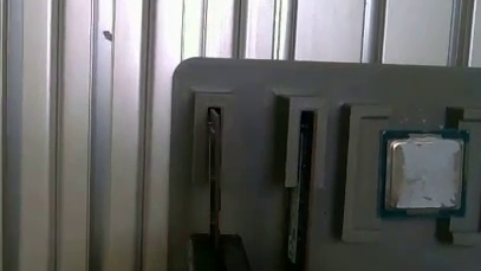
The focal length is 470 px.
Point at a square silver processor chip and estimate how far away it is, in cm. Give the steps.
Location: (424, 162)
Edge pixels: (423, 212), (426, 134)
Span in pixels = √((426 − 423)² + (212 − 134)²) = 78 px
True span ≈ 3.3 cm
Depth = focal length × true span ÷ span in pixels = 470 × 3.3 ÷ 78 = 19.9 cm
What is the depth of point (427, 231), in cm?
20.4
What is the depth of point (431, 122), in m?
0.197
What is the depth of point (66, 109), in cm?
20.7
